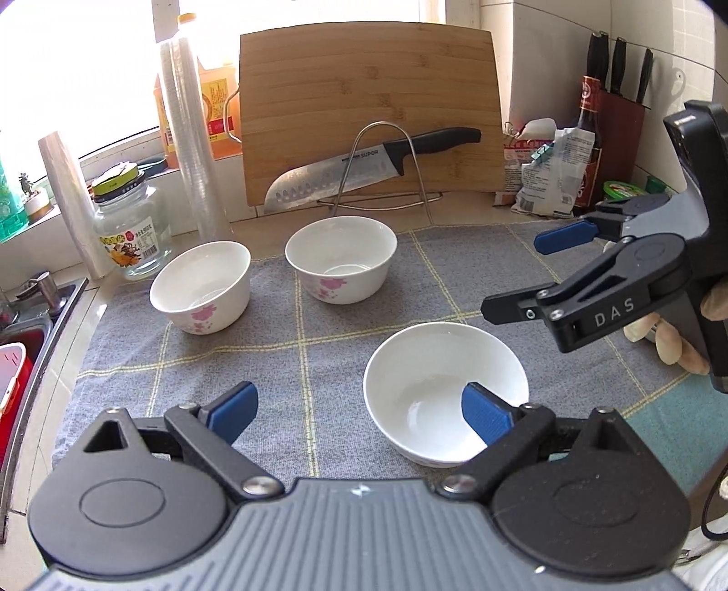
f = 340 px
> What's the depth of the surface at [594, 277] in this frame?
About 14.2 cm from the camera.
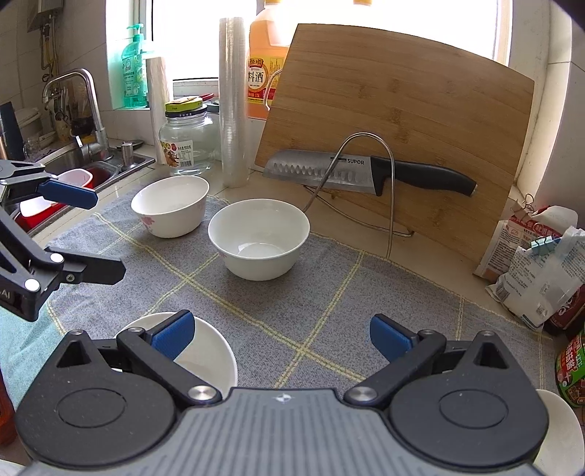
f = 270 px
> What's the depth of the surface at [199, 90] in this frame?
About 62.4 cm from the camera.
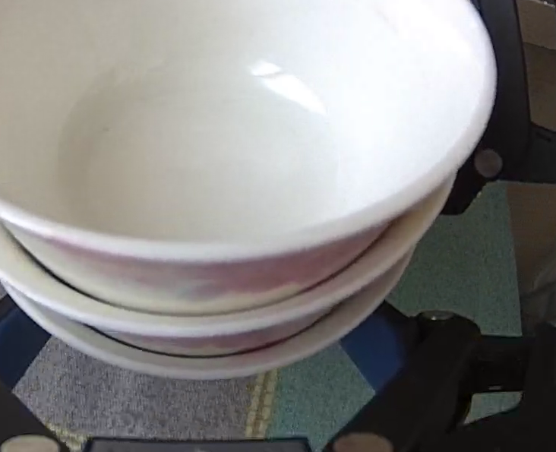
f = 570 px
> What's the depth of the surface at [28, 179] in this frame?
About 10.9 cm from the camera.
